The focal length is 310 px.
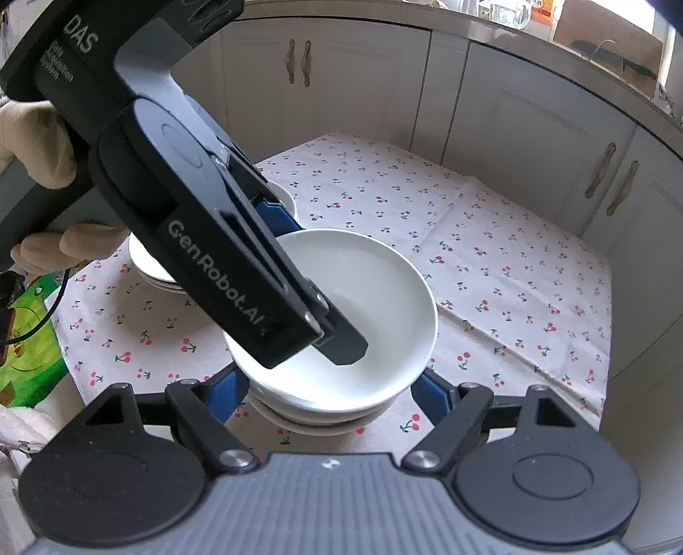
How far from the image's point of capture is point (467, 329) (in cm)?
27.9

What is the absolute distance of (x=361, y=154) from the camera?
1.637 feet

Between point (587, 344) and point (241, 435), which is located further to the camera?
point (587, 344)

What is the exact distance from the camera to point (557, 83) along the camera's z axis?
0.391m

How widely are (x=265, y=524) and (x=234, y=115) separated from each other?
4.106ft

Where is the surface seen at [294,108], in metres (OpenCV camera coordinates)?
(-0.109, -0.560, 0.849)

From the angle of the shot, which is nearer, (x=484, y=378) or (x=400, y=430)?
(x=400, y=430)

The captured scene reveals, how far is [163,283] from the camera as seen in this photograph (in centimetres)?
25.4

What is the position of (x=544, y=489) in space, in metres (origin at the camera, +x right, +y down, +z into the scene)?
(0.040, 0.037, 0.041)

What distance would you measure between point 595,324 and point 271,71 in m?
1.014

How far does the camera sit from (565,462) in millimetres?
46

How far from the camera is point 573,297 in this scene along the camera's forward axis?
1.027ft

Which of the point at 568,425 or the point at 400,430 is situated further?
the point at 400,430

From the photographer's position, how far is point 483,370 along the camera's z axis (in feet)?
0.826

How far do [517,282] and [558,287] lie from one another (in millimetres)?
67

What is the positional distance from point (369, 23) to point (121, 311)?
2.494 ft

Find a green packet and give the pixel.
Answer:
[41,351]

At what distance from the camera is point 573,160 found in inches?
18.39
